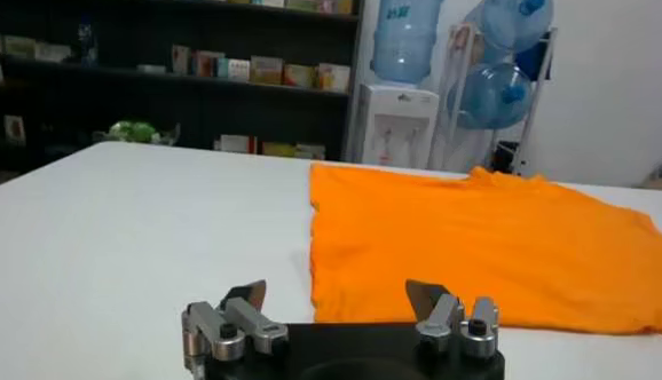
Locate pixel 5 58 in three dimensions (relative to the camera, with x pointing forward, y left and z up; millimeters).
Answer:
(1558, 1383, 556)

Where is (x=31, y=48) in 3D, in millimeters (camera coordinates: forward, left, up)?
(1694, 1381, 651)

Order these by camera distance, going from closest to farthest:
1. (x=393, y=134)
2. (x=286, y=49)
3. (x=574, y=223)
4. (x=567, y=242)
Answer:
1. (x=567, y=242)
2. (x=574, y=223)
3. (x=393, y=134)
4. (x=286, y=49)

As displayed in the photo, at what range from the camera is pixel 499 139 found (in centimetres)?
203.4

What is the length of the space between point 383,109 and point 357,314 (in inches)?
52.72

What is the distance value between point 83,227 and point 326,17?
1438 mm

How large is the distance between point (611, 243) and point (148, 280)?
0.568 meters

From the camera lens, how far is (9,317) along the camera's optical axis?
10.97 inches

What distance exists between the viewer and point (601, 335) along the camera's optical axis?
326 mm

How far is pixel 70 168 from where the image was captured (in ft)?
1.889

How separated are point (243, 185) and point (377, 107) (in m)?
1.090

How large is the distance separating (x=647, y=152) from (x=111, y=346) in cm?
267.2

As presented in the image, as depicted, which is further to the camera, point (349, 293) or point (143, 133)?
point (143, 133)

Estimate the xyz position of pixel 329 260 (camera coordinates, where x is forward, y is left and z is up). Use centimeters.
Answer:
(38.9, 0.2, -7.3)

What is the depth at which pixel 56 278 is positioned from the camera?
1.075 feet

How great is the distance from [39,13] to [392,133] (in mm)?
1730

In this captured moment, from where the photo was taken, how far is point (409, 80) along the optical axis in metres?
1.643

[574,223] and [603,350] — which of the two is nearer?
[603,350]

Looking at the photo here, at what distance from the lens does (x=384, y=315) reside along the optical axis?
0.322 m

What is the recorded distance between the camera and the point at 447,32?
185.8 cm

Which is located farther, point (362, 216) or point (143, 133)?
point (143, 133)

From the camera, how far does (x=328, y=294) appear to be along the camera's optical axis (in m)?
0.333

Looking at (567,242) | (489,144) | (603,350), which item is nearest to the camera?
(603,350)
